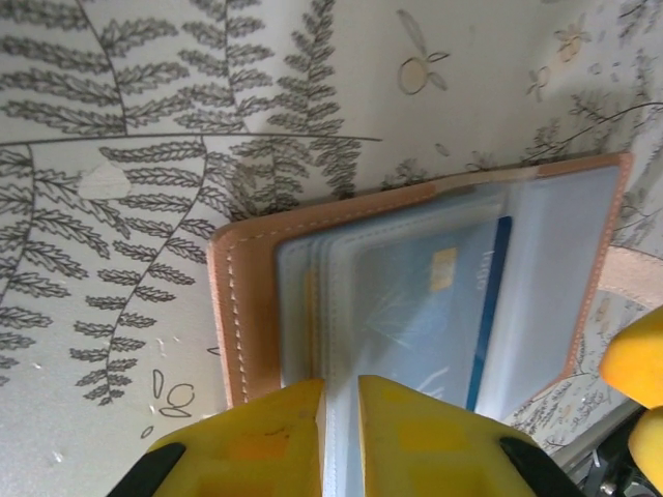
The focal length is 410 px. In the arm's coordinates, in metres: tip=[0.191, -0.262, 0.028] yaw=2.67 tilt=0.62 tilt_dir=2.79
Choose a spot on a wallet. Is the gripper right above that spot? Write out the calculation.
Wallet: at (450, 287)
Where the gripper would land: (338, 393)
Offset right in the image ≈ 0.035 m
Offset up in the image ≈ 0.018 m
Image right, in the arm's axes = (cos(yaw), sin(yaw)) = (cos(2.67), sin(2.67)) = (-0.891, 0.454)
Image up, in the arm's axes = (-sin(yaw), cos(yaw)) = (-0.454, -0.891)
Move = offset right × image right + offset up × image up = 0.035 × (-0.891, 0.454) + 0.018 × (-0.454, -0.891) = (-0.039, 0.000) m
Goal = tip + move = (0.191, -0.262) + (-0.039, 0.000) = (0.152, -0.262) m
Length of the move = √((-0.039)² + 0.000²) = 0.039 m
Lined up (within 0.02 m)? 0.039 ≥ 0.02, so no
